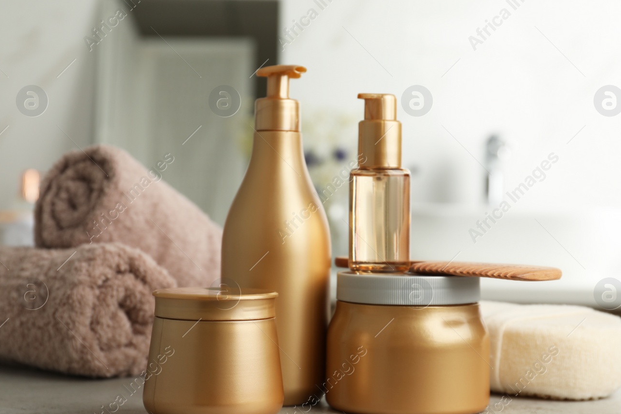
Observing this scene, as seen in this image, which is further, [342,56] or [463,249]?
[342,56]

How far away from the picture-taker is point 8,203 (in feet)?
6.50

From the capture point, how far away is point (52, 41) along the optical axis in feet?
6.57

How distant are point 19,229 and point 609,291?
3.75ft

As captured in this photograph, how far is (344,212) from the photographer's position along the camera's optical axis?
1798mm

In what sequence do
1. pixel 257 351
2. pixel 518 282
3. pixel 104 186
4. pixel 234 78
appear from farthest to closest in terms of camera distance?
pixel 234 78
pixel 518 282
pixel 104 186
pixel 257 351

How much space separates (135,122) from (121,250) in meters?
1.41

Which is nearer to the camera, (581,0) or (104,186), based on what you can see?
(104,186)

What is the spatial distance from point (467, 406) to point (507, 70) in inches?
64.2

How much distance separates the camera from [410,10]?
6.31ft

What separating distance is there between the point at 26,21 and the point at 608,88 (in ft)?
5.77

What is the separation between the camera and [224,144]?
187cm

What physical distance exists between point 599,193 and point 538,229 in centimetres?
52

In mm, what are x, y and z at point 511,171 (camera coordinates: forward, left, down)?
(1877, -582, -104)

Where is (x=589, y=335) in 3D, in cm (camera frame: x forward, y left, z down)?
(49, -21, 10)

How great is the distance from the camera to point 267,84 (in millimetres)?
485

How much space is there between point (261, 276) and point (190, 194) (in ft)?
4.74

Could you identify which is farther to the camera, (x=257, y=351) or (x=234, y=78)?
(x=234, y=78)

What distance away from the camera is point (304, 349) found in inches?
17.8

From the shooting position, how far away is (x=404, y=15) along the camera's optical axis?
192cm

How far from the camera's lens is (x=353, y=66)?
1921 millimetres

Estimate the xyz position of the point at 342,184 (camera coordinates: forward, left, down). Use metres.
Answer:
(1.79, -0.09, -0.06)

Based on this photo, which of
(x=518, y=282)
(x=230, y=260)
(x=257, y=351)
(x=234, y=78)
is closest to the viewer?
(x=257, y=351)
